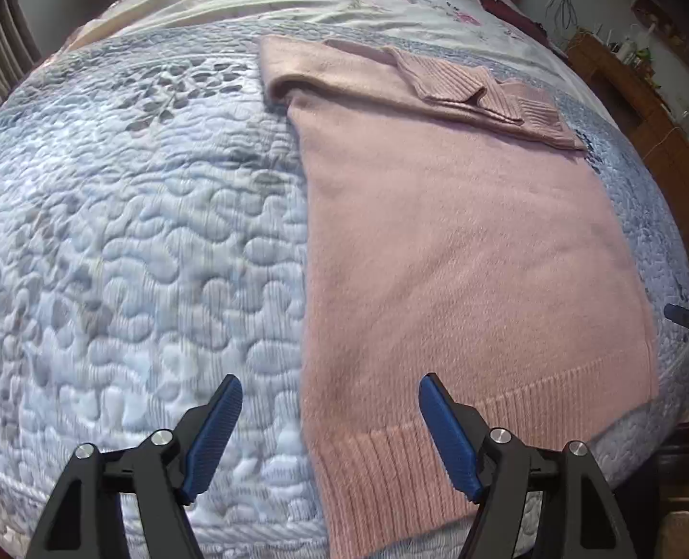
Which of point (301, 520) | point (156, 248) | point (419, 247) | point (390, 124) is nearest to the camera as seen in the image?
point (301, 520)

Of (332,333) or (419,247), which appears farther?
(419,247)

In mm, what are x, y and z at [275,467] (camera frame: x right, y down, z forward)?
(-37, 101, 132)

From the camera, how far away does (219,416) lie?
83 millimetres

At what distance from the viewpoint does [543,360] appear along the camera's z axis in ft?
0.599

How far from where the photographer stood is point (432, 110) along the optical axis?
0.284 metres

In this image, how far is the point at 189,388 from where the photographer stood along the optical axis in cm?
13.1

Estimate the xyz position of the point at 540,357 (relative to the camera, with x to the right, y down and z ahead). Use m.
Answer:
(0.150, 0.056, 0.183)

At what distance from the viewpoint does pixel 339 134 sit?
0.234 metres

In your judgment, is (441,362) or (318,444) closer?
(318,444)

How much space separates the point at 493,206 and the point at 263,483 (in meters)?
0.275

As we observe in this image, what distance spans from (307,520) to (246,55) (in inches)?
18.73

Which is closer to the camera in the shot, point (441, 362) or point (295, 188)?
point (441, 362)

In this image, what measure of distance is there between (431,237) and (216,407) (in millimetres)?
174

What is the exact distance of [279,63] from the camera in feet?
0.852

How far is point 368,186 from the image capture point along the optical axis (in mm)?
212

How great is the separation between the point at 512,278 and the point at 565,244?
0.352 ft

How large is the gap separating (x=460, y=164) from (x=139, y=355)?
30.2 cm

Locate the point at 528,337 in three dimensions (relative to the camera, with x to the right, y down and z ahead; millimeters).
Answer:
(139, 41, 188)

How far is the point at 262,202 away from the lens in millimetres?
192

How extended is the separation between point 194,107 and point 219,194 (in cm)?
14.1

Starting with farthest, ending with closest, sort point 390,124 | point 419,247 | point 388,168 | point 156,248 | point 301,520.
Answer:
point 390,124 > point 388,168 > point 419,247 > point 156,248 > point 301,520

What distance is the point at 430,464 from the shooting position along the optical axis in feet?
0.458
